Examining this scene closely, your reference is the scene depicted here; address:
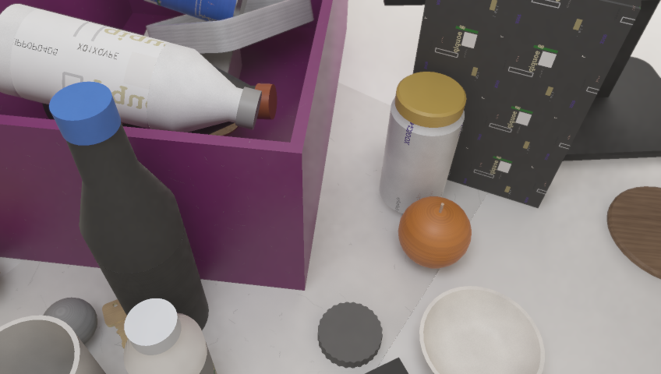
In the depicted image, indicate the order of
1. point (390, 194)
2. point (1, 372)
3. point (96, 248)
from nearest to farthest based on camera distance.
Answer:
point (96, 248) < point (1, 372) < point (390, 194)

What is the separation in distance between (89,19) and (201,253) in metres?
0.354

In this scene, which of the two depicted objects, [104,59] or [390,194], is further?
[390,194]

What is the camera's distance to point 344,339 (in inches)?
16.70

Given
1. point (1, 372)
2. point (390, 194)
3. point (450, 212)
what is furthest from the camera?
point (390, 194)

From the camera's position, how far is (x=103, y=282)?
18.29 inches

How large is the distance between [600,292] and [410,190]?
188 mm

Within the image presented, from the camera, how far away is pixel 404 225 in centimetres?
46.0

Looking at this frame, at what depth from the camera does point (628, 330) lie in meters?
0.449

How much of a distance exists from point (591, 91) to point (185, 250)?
329mm

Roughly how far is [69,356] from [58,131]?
0.517 feet

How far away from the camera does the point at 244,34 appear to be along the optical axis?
0.531 m

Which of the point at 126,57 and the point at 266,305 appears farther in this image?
the point at 266,305

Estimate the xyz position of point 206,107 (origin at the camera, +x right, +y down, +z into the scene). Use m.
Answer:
(-0.089, -0.057, 0.383)

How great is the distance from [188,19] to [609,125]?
489 millimetres

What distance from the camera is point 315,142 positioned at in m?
0.421

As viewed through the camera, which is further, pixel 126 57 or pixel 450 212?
pixel 450 212

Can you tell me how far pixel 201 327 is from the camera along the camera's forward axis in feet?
1.426

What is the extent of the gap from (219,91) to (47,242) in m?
0.205

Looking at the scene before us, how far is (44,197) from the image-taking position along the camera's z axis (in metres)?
0.402

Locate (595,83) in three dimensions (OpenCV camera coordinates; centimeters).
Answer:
(20.4, -7.9, 41.4)

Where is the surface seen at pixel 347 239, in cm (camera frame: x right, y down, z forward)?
(1.6, 4.9, 50.0)

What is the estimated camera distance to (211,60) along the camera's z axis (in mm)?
589
